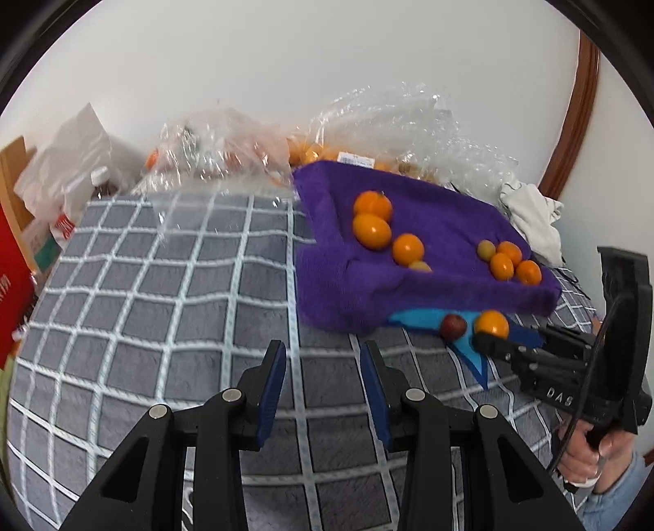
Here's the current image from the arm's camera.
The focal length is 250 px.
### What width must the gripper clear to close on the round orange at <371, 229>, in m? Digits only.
0.039

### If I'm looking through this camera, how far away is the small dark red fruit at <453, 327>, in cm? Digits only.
18.1

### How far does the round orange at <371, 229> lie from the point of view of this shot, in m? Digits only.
0.227

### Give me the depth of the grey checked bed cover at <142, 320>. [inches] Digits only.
5.6

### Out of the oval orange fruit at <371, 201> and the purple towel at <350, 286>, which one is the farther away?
oval orange fruit

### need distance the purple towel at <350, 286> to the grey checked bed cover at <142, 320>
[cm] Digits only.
14.8

